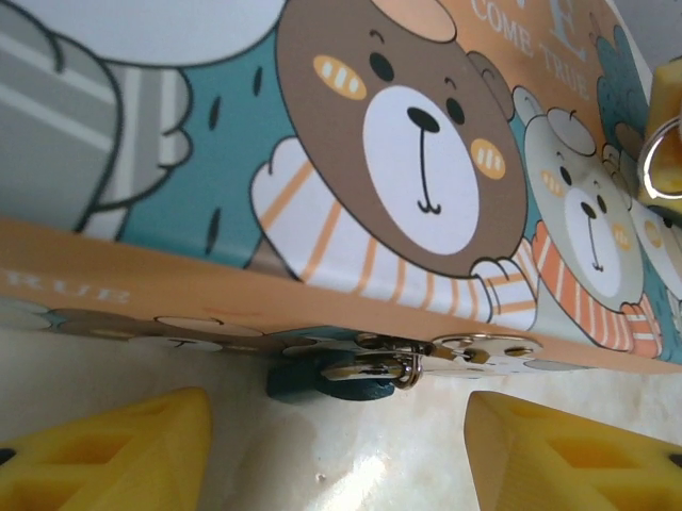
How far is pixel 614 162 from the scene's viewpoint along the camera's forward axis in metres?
0.10

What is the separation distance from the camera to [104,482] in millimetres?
57

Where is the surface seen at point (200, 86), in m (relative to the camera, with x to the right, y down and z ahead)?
(-0.014, -0.018, 0.042)

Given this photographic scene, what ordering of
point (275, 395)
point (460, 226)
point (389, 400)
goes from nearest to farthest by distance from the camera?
point (460, 226), point (275, 395), point (389, 400)

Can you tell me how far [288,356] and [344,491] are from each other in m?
0.04

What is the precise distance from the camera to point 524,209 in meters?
0.07

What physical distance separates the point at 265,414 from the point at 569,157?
96mm

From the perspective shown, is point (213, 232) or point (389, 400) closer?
point (213, 232)

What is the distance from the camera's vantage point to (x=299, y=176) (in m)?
0.05

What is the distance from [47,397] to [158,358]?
0.02 metres

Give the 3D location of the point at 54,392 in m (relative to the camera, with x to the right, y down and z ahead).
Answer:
(-0.059, 0.028, 0.087)

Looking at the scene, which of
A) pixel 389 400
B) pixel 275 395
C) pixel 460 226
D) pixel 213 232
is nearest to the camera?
pixel 213 232

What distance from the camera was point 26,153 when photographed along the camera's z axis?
0.03 metres

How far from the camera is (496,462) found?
7.8 cm

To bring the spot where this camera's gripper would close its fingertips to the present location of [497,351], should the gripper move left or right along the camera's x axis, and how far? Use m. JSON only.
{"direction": "right", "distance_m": 0.030}

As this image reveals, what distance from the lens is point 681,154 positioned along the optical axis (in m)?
0.08

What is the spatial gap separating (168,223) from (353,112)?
0.096 ft

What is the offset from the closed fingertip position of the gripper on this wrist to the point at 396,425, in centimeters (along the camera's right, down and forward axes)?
(1.9, 1.9, 4.0)

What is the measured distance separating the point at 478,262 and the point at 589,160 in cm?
5.7

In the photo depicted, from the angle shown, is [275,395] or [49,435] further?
[275,395]

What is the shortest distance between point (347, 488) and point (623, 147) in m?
0.12

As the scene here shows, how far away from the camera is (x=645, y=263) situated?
96 mm

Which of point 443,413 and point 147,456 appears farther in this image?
point 443,413

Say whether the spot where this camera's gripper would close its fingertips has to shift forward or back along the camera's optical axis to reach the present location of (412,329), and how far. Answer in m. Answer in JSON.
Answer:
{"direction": "back", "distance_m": 0.030}

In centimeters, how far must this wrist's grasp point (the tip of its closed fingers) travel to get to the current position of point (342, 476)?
3.7

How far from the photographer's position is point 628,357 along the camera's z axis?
8.2 cm

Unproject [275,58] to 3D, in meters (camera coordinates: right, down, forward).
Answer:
(-0.007, -0.024, 0.049)
